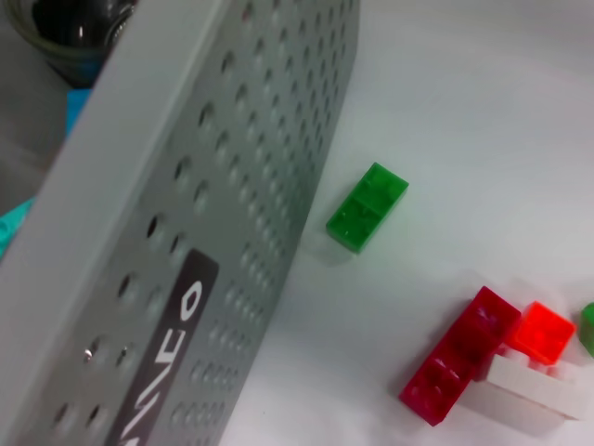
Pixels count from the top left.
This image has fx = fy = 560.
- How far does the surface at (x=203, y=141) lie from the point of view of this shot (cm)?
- about 9.5 centimeters
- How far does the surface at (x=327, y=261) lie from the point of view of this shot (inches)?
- about 8.5 inches
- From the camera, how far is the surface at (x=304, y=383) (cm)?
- about 20.4 centimeters
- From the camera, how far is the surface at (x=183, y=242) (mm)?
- about 101 millimeters
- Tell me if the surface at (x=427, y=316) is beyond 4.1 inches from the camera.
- yep
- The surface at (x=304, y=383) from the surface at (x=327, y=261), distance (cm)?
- about 4.6 centimeters
